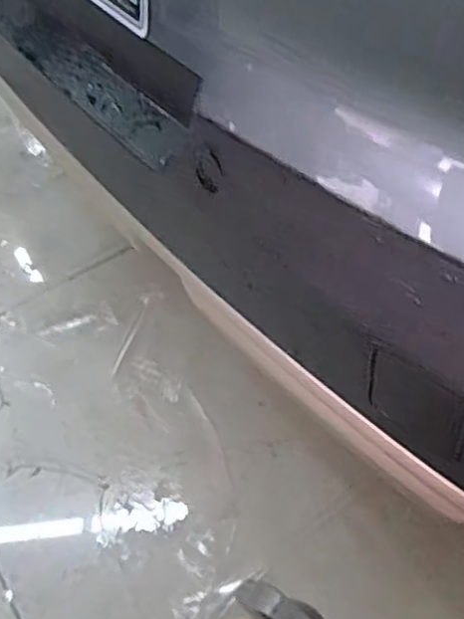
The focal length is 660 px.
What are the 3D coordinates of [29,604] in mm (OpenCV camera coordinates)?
(-251, 370, 857)

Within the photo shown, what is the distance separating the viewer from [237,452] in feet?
2.964

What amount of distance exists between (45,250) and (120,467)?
0.492 meters

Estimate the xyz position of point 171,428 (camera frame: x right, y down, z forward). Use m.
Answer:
(-0.083, 0.169, 0.948)

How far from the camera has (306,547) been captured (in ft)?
2.717

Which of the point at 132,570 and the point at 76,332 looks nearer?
the point at 132,570

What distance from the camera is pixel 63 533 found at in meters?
0.906

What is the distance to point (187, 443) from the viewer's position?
92.9cm

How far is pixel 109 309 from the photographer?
3.775 feet

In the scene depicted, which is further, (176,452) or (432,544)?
(176,452)

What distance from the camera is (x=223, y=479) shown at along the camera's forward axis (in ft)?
2.907

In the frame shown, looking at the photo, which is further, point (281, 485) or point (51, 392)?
point (51, 392)

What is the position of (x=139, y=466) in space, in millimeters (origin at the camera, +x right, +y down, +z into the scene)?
(-125, 217, 927)

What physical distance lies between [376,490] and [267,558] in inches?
6.42

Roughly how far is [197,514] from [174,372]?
0.728 feet

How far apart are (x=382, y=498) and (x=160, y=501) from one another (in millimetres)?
295

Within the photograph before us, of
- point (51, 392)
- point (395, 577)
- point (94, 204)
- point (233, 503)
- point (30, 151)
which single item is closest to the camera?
point (395, 577)

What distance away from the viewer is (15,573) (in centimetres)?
88.1

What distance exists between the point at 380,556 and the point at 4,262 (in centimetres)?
98.1

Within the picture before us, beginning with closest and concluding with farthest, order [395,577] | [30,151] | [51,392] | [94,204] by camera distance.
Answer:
[395,577]
[51,392]
[94,204]
[30,151]

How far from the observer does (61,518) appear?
2.990ft

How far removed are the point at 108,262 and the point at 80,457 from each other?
0.359m

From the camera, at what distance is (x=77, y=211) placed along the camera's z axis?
1.177 meters
